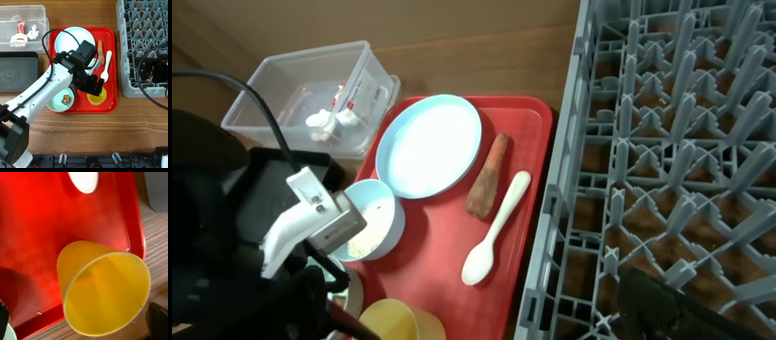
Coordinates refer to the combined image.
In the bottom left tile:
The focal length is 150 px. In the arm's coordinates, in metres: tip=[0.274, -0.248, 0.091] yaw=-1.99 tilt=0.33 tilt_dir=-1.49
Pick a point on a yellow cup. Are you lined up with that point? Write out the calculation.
Yellow cup: at (102, 289)
Spot straight below the gripper: (68, 295)
Gap right in the image ~ 0.048 m
Gap up in the image ~ -0.025 m (as if seen from straight overhead; perspective puts the point's pixel above the landing spot)
Image right, in the arm's axes = (cos(yaw), sin(yaw)) = (cos(-1.99), sin(-1.99)) = (-0.407, -0.913)
Image up, in the arm's axes = (-sin(yaw), cos(yaw)) = (0.913, -0.407)
Move = gap right * image right + gap up * image up = 0.048 * (-0.407, -0.913) + (-0.025) * (0.913, -0.407) = (-0.042, -0.034) m
Target = tip + move = (0.274, -0.248) + (-0.042, -0.034) = (0.232, -0.282) m
Length of the move = sqrt((-0.042)**2 + (-0.034)**2) = 0.054 m
Lined up (within 0.02 m)? 0.054 >= 0.02, so no
